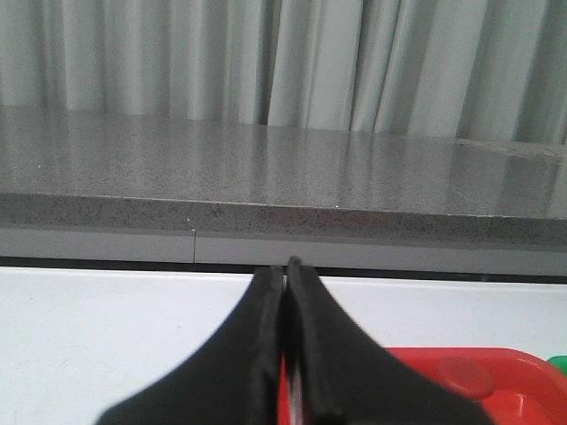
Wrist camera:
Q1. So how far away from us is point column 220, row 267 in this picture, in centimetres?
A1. 58.7 centimetres

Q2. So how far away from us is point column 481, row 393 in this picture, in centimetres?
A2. 39.4 centimetres

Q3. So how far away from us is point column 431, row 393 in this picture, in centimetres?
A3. 6.3 centimetres

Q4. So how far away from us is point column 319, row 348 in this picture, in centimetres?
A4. 7.6 centimetres

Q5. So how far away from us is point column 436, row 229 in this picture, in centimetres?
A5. 57.4 centimetres

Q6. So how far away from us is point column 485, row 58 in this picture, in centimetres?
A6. 107.3 centimetres

